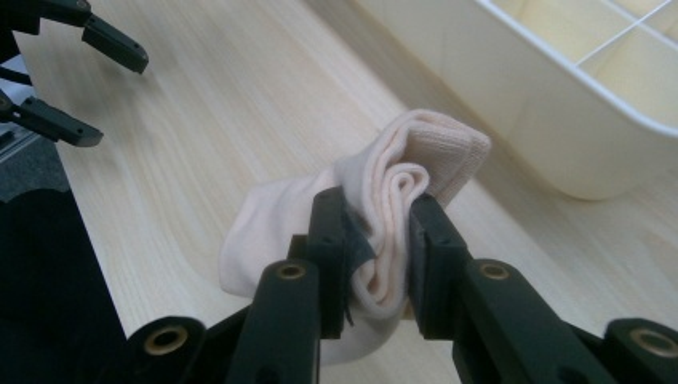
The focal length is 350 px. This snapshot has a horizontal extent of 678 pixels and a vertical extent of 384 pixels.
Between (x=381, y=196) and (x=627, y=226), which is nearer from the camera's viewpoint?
(x=381, y=196)

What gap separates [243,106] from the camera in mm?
244

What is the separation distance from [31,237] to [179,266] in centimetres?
23.5

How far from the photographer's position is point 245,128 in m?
0.237

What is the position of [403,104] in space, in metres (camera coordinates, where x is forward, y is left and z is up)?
(0.221, -0.042, 0.056)

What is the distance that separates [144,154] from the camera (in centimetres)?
24.4

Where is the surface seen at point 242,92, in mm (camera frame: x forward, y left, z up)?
(249, 68, 72)

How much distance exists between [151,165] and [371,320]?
0.211 metres

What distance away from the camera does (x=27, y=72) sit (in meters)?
0.296

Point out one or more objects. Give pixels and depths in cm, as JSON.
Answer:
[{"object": "folded pink sock", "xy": [400, 172], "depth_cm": 9.5}]

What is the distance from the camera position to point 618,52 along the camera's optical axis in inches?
6.45

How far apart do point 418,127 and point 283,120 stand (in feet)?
0.506

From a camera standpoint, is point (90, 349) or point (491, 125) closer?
point (491, 125)

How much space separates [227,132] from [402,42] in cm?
13.2

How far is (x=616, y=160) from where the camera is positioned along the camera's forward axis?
13.8 centimetres

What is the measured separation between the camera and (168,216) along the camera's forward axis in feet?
0.733

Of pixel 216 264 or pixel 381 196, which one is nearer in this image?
pixel 381 196

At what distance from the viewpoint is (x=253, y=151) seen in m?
0.229
